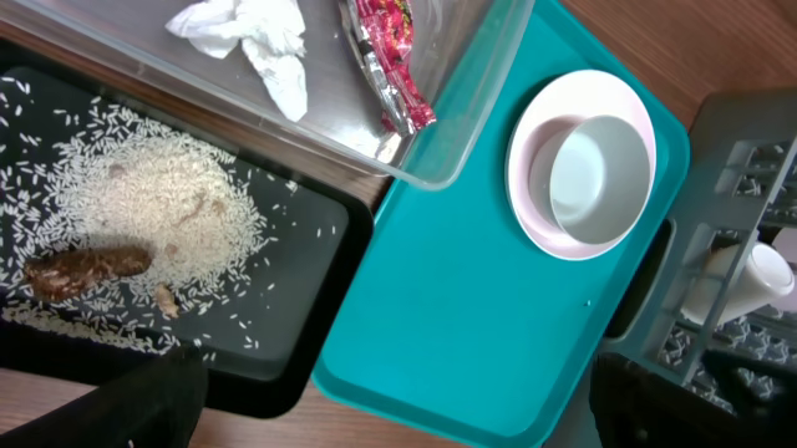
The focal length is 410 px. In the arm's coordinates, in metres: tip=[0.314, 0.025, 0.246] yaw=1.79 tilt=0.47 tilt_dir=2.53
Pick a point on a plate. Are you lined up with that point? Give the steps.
Plate: pixel (588, 93)
Spot straight below the gripper: (290, 224)
Offset right in the picture ≈ 0.284 m
Offset up in the picture ≈ 0.120 m
Picture right, in the arm's axes = (cos(yaw), sin(yaw)) = (cos(1.79), sin(1.79)) = (-0.217, 0.976)
Picture up, in the arm's axes = (-sin(yaw), cos(yaw)) = (-0.976, -0.217)
Move = offset right * picture right + offset up * picture up = 0.284 * (-0.217, 0.976) + 0.120 * (-0.976, -0.217) = (-0.179, 0.251) m
New position = tip + move = (0.314, 0.025) + (-0.179, 0.251) = (0.135, 0.276) m
Distance to move = sqrt((-0.179)^2 + 0.251^2) = 0.308 m
Lined up (within 0.02 m)? 0.308 >= 0.02, so no
